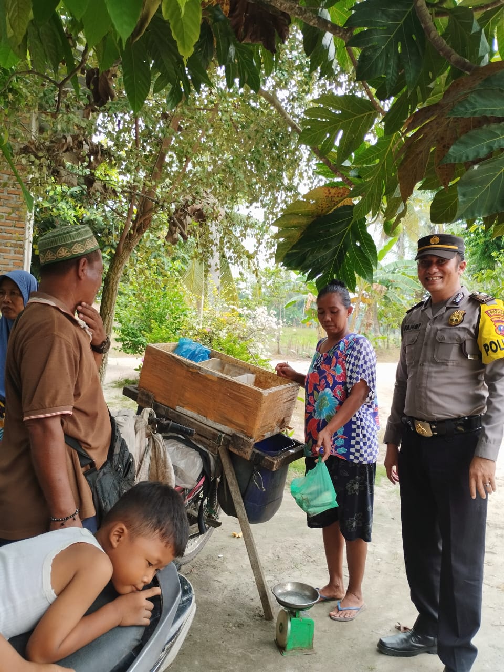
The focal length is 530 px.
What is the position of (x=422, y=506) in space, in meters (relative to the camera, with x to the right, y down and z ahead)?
(0.90, 0.90, 2.80)

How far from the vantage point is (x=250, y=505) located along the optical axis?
10.3 feet

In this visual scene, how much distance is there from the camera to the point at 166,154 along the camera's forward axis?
5555mm

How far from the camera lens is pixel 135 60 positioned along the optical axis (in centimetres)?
148

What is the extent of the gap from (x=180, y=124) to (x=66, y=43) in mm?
4314

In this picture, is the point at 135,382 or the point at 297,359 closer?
the point at 135,382

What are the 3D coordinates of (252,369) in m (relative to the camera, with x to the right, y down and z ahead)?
(0.01, 0.23, 3.62)

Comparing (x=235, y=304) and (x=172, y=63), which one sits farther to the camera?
(x=235, y=304)

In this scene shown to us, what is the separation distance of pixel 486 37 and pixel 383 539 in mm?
3884

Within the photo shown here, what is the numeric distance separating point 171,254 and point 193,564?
3754 millimetres

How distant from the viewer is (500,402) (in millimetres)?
2430

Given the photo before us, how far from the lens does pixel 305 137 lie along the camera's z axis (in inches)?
79.5

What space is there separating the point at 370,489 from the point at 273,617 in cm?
94

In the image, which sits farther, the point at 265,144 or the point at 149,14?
the point at 265,144

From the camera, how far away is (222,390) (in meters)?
3.00

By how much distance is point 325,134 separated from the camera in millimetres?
1989

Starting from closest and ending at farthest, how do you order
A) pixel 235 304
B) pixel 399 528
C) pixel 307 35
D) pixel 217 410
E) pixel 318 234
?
1. pixel 307 35
2. pixel 318 234
3. pixel 217 410
4. pixel 399 528
5. pixel 235 304

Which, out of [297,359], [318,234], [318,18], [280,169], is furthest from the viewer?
[297,359]

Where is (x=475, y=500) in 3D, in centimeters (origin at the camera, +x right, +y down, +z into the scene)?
(106, 78, 251)

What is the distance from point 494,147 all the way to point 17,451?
1.63m

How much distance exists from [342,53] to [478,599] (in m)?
2.52

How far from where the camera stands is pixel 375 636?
3.03m

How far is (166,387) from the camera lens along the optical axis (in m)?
3.25
